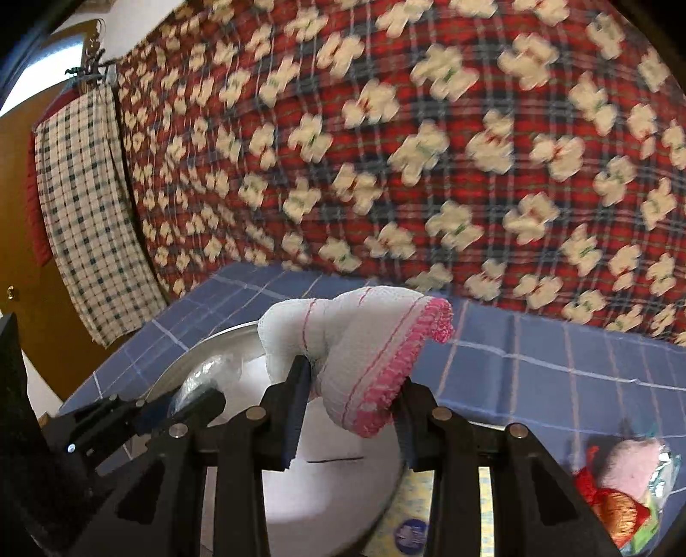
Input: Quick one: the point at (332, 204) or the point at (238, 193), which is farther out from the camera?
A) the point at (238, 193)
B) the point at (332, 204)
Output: A
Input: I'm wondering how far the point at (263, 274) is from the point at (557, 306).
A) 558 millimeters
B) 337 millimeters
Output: A
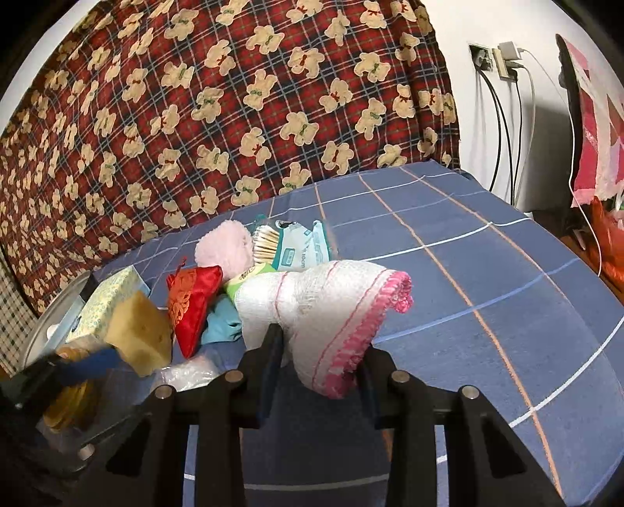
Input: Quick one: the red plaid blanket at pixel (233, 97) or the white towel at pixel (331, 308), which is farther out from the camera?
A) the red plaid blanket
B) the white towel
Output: A
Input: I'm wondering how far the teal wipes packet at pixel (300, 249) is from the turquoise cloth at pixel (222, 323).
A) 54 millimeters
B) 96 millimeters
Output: B
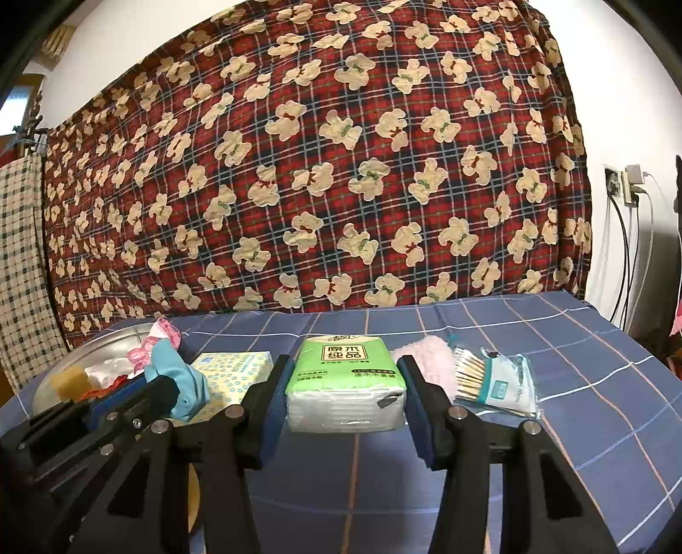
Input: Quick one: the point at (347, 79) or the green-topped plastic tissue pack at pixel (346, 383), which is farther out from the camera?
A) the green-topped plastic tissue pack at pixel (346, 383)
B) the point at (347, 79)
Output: B
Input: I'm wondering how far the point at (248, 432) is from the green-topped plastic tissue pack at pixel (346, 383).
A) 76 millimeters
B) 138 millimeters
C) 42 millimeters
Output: C
